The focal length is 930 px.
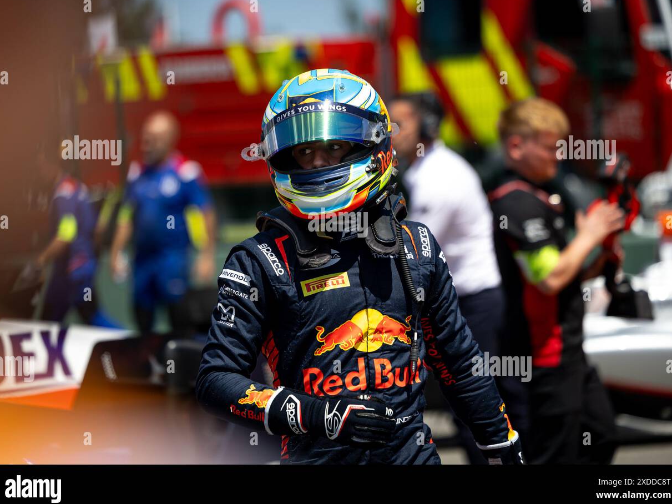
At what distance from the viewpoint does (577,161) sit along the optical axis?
8571mm

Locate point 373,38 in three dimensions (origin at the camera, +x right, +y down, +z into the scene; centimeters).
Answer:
(37, -210, 917)

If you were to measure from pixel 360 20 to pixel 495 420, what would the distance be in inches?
295

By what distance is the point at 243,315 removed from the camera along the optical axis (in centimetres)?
231

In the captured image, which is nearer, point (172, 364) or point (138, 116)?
point (172, 364)

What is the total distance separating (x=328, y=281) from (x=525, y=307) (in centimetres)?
163

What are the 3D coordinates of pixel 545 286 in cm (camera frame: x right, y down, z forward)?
(82, 13, 366)

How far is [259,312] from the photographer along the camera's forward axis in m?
2.32

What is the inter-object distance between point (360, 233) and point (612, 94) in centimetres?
661

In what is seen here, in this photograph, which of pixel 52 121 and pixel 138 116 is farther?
pixel 138 116

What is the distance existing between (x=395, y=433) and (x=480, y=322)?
6.65 ft

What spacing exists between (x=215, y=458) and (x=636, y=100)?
5731mm

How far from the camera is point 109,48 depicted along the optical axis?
892 cm

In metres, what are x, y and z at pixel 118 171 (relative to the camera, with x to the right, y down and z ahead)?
(-2.23, -0.82, 9.56)

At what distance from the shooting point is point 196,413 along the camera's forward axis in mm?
4105

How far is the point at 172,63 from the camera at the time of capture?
396 inches

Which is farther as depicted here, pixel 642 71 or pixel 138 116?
pixel 138 116

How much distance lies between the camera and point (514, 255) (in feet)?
12.3

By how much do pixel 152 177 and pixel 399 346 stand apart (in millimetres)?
4272

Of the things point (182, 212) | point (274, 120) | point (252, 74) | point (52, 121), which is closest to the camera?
point (274, 120)

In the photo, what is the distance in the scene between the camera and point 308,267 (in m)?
2.33

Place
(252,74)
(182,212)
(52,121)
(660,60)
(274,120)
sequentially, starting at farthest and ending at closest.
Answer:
1. (252,74)
2. (660,60)
3. (182,212)
4. (52,121)
5. (274,120)
